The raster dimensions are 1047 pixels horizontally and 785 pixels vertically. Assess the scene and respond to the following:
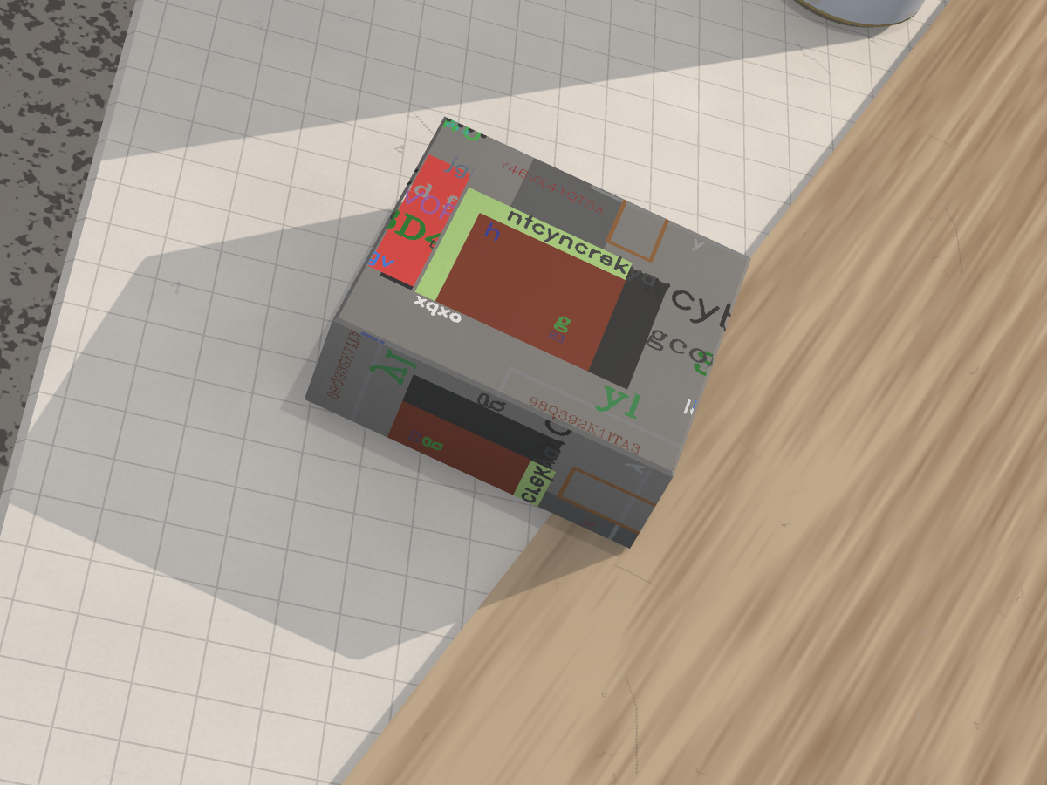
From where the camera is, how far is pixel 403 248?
457 mm

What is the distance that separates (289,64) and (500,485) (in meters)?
0.133

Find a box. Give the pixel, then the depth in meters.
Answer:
[531, 332], 0.453 meters

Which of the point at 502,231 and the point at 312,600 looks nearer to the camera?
the point at 312,600

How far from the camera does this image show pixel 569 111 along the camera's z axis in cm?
54.7

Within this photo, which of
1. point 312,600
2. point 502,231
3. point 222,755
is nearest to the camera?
point 222,755

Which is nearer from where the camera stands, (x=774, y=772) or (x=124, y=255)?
(x=774, y=772)

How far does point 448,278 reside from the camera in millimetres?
455

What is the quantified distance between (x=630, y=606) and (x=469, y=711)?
47 millimetres

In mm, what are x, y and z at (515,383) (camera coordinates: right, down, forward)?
(-2, -2, 442)

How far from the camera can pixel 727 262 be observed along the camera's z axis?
48.4cm

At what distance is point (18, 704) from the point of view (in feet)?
1.308

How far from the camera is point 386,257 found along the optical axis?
45.4cm

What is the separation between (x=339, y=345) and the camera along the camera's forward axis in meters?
0.444

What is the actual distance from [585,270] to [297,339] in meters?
0.066

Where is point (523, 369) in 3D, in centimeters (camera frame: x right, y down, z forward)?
(0.0, -0.5, 44.6)

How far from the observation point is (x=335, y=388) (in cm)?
45.4

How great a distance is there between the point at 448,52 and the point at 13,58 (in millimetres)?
1036
